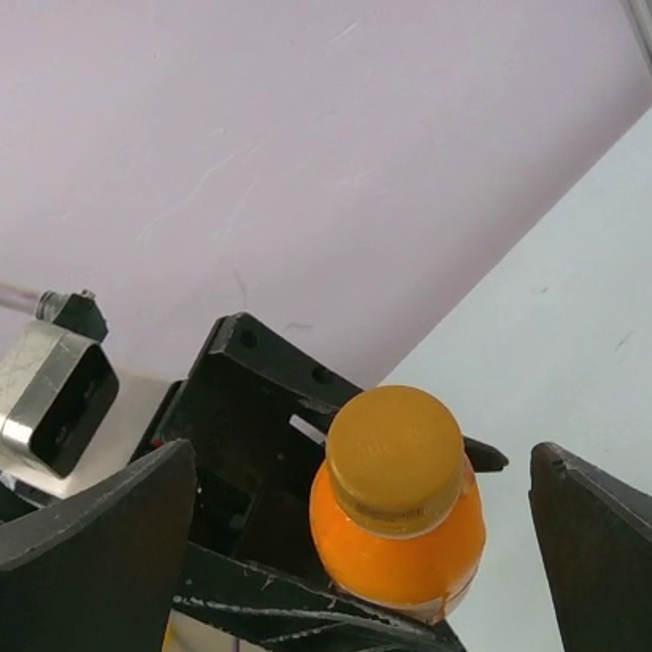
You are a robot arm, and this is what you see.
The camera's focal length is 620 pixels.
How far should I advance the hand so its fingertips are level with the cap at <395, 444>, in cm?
Roughly 1.6 cm.
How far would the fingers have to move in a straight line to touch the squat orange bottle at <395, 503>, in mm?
Roughly 25 mm.
